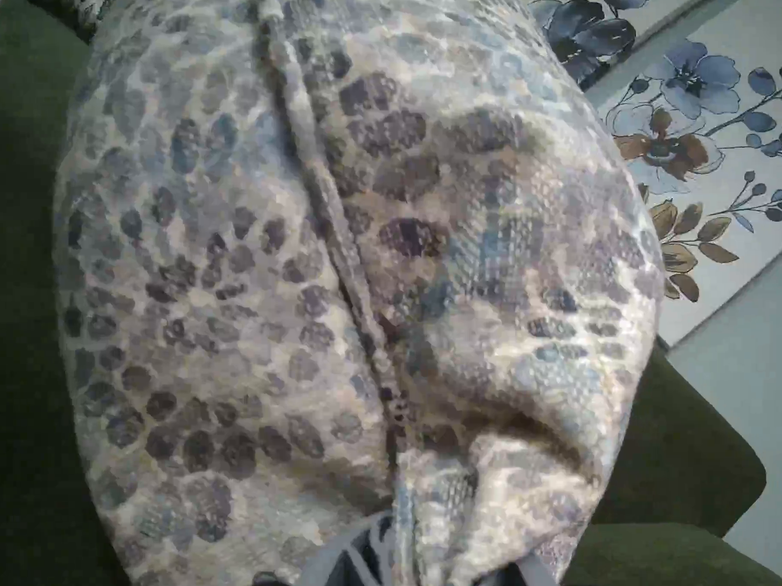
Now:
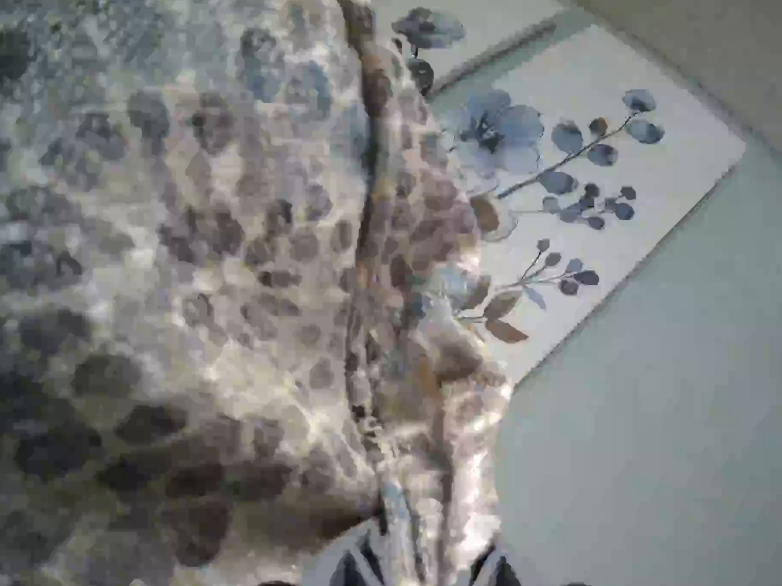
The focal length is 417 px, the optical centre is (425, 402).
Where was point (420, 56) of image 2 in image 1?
[620, 16]
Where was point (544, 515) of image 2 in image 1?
[748, 420]
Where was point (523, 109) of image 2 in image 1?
[719, 58]
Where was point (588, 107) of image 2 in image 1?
[776, 56]
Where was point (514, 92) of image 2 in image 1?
[709, 44]
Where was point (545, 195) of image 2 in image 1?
[748, 132]
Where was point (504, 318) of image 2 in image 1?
[716, 241]
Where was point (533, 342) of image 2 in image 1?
[742, 264]
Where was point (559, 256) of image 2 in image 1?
[764, 187]
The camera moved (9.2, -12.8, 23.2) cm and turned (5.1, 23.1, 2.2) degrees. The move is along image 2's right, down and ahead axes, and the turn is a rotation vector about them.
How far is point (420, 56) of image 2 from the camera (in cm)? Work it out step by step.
Match in image 1: (620, 16)
Lens distortion: too large to triangulate
Estimated depth ≈ 103.3 cm
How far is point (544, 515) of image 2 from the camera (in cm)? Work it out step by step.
Match in image 1: (748, 420)
Lens distortion: too large to triangulate
Estimated depth ≈ 85.7 cm
